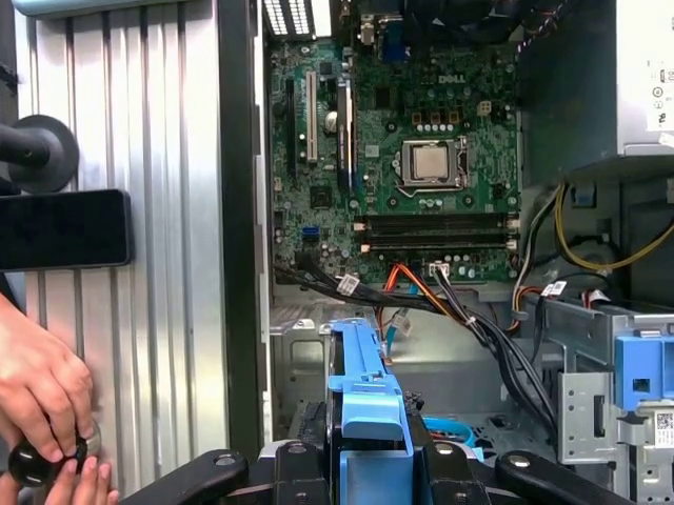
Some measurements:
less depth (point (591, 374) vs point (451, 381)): point (591, 374)
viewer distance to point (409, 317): 43.4 centimetres
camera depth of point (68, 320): 44.1 centimetres
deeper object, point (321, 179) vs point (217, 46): point (321, 179)
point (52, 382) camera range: 39.9 centimetres
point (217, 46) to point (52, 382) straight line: 35.2 centimetres
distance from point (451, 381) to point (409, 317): 8.1 centimetres
